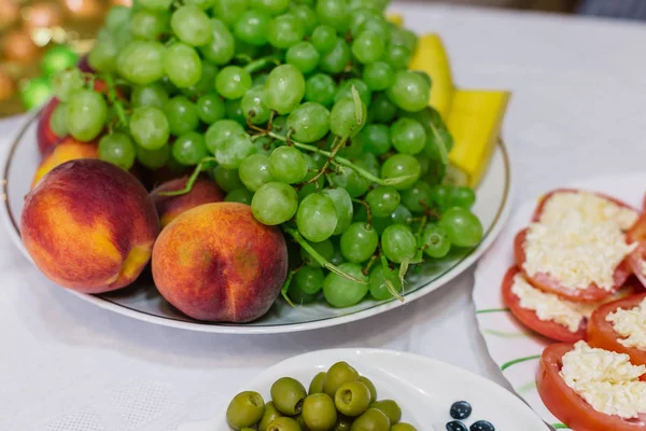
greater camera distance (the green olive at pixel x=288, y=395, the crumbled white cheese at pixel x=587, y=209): The crumbled white cheese
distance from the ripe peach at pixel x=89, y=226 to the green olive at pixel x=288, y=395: 13.1 cm
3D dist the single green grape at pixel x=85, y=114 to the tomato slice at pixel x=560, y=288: 27.5 cm
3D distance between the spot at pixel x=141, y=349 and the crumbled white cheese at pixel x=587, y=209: 26.2 cm
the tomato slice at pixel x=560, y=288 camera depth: 50.9 cm
